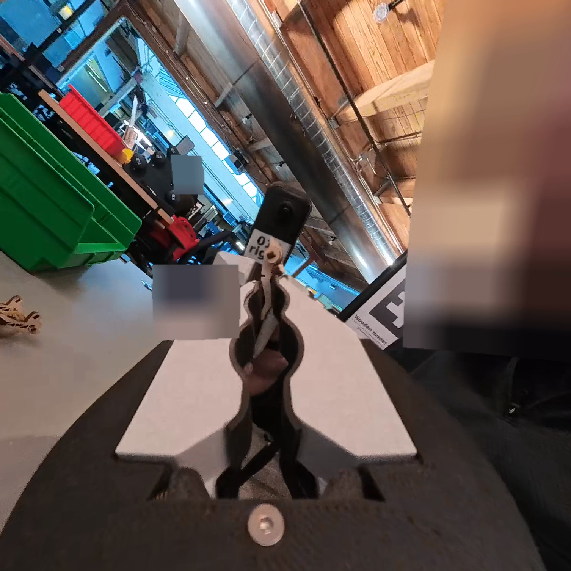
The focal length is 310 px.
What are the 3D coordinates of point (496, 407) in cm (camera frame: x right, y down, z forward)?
(18.0, 10.7, 26.6)

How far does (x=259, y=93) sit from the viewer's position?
4124 mm

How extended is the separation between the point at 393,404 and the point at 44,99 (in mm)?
1849

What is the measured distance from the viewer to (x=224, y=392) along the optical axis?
0.243ft

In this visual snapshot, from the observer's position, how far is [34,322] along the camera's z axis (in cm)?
22.6

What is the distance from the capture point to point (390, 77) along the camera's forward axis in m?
3.582

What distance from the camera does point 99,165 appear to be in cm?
151.3

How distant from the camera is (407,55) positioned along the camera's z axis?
3.270 metres

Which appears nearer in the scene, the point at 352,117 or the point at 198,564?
the point at 198,564

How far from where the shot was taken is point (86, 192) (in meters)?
0.479

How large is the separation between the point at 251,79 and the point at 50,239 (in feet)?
14.724

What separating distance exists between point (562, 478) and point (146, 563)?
271 millimetres

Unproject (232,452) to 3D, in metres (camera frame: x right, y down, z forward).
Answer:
(-0.013, 0.040, 0.068)

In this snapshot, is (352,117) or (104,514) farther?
(352,117)

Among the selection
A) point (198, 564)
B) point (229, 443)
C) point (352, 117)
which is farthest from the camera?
point (352, 117)

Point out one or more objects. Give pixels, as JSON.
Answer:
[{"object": "thin pale wooden model strip", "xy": [268, 303]}, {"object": "partly built wooden model assembly", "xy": [2, 311]}]

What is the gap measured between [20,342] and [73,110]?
1.651m

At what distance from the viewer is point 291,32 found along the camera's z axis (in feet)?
12.615
